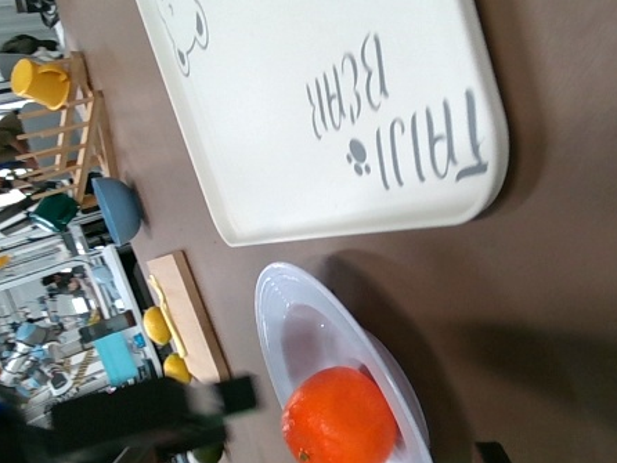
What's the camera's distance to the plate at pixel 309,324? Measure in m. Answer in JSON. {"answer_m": 0.368}
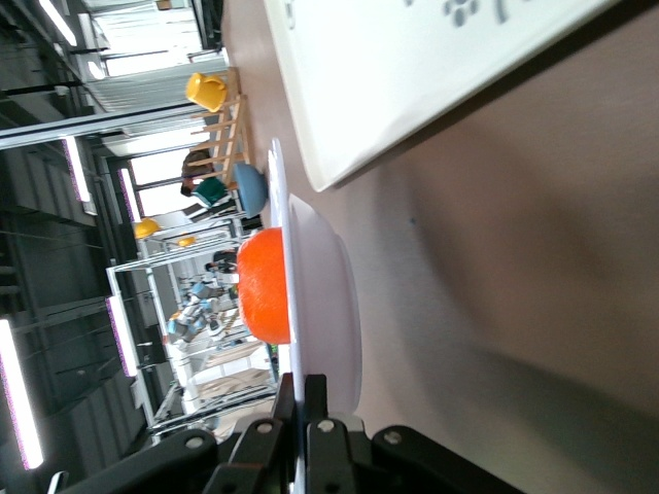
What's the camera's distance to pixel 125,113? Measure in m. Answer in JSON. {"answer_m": 1.184}
